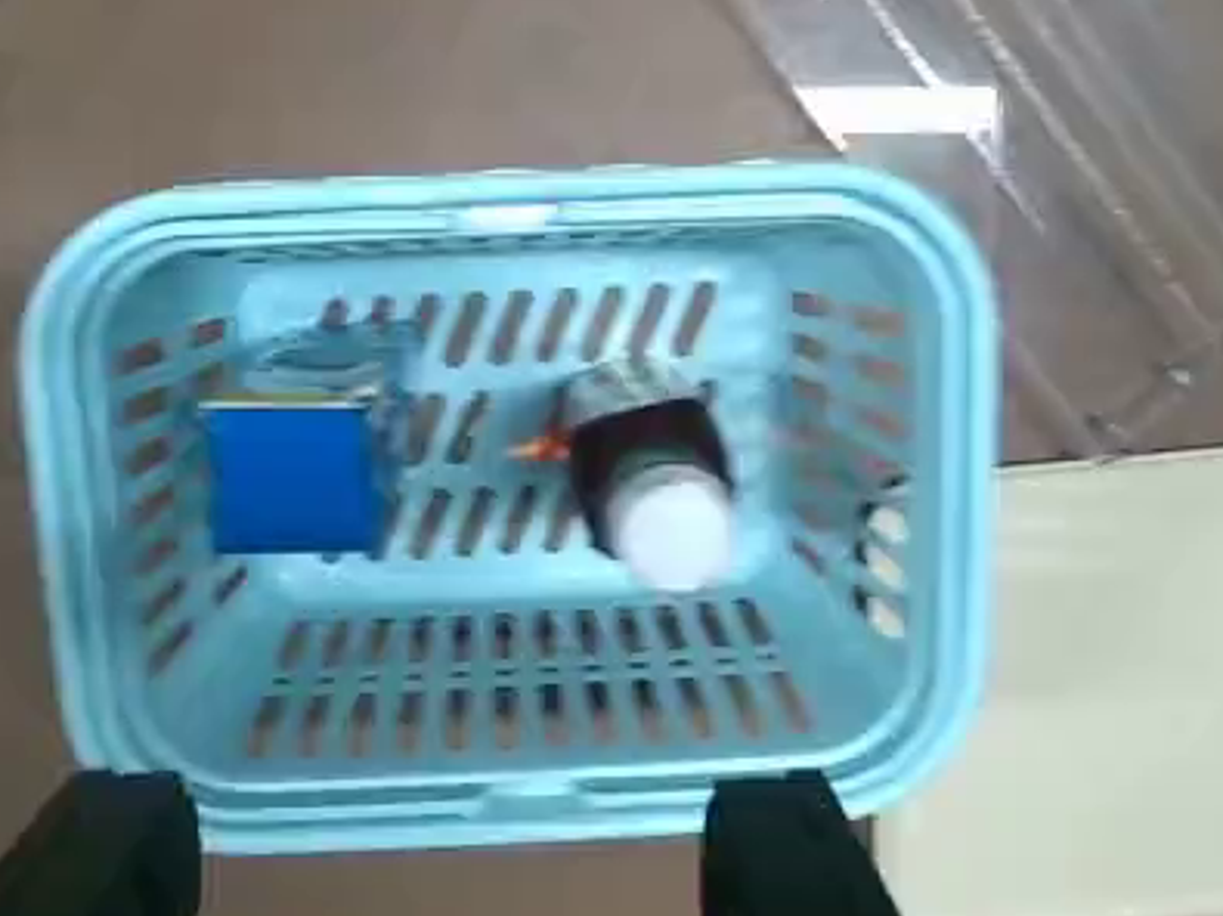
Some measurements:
Prompt: Which half of the photo should I crop off to remove the blue cookie pack, right or left?
A. right
B. left
Response: B. left

Prompt: If the blue cookie pack were nudged toward the picture's centre line, which way would it travel, left or right?
A. left
B. right
Response: B. right

